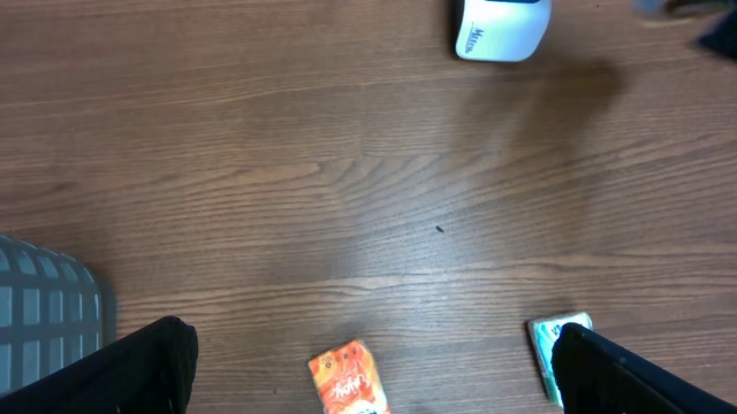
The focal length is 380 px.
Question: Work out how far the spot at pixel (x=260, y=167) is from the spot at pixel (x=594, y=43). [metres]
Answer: 0.416

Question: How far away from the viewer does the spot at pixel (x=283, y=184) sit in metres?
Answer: 0.389

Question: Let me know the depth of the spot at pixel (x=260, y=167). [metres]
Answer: 0.393

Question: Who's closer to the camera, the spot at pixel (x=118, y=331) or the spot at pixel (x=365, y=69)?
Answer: spot at pixel (x=118, y=331)

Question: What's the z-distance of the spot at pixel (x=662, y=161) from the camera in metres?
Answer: 0.407

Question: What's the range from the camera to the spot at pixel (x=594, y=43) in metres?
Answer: 0.442

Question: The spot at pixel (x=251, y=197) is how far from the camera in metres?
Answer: 0.385

